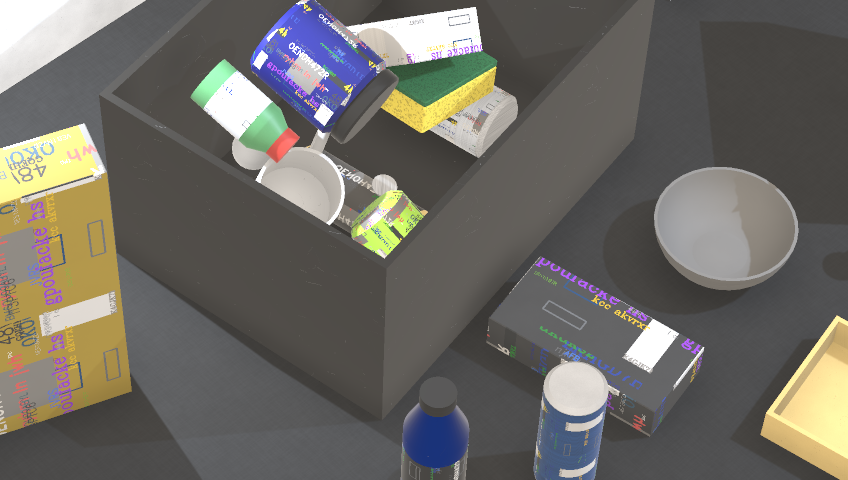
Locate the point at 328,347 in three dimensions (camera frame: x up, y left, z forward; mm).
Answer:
(-92, 82, 2124)

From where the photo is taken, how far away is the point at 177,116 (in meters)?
2.203

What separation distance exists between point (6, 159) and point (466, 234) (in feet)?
1.319

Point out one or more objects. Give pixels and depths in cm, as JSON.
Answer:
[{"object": "bottle", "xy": [244, 111], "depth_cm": 211.6}, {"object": "can", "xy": [570, 422], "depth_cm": 201.5}]

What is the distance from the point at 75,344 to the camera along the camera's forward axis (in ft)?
6.810

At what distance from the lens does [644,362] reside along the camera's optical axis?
7.054 feet

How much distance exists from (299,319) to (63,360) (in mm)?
203

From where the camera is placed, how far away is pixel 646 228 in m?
2.289

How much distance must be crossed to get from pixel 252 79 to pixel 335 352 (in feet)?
1.012

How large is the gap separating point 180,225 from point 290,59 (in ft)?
0.567

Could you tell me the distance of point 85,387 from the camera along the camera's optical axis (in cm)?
212.9

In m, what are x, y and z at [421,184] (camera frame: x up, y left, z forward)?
(0.052, 0.002, 2.309)

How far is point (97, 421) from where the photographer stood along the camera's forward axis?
2143mm

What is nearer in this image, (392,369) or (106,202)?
(106,202)

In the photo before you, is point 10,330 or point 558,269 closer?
point 10,330

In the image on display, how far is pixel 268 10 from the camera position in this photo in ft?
7.376

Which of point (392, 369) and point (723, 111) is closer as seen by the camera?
point (392, 369)

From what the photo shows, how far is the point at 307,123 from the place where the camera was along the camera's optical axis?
2350 mm
